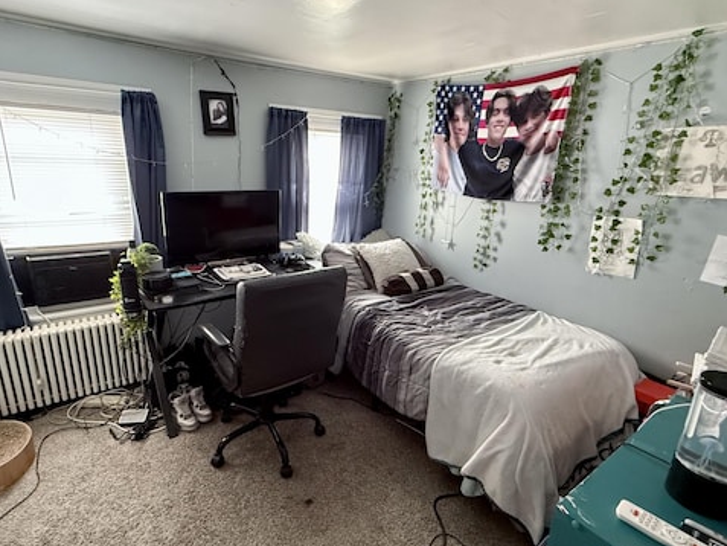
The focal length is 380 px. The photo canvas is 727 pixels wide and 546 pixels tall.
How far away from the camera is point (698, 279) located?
216 cm

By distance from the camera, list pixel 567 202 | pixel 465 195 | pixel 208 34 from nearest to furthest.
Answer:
pixel 208 34, pixel 567 202, pixel 465 195

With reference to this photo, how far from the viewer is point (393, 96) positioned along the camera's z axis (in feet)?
11.8

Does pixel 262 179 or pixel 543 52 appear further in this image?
pixel 262 179

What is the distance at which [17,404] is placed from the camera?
2.06 m

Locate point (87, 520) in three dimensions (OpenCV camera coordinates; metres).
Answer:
(-1.21, 1.08, 1.58)

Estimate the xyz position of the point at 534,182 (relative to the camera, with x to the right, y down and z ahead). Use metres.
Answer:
(1.17, -0.63, 2.72)

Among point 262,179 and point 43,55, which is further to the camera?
point 262,179

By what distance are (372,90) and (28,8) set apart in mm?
2442

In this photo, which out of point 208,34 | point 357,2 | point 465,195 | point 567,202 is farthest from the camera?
point 465,195

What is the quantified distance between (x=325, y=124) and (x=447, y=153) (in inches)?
41.6

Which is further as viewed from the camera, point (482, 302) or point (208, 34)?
point (482, 302)

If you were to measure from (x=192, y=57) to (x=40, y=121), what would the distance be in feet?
3.29

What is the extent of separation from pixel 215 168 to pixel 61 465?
6.66 feet

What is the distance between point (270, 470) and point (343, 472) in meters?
0.38

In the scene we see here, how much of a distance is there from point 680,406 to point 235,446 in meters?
2.01

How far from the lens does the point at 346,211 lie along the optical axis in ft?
11.7

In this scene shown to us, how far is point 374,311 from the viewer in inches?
101

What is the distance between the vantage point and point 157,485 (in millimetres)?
1786

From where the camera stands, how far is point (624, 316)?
245cm

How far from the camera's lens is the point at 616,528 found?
0.82 metres

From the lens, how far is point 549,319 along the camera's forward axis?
2626 millimetres

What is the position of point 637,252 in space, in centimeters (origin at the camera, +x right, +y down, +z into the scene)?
(161, -12, 236)
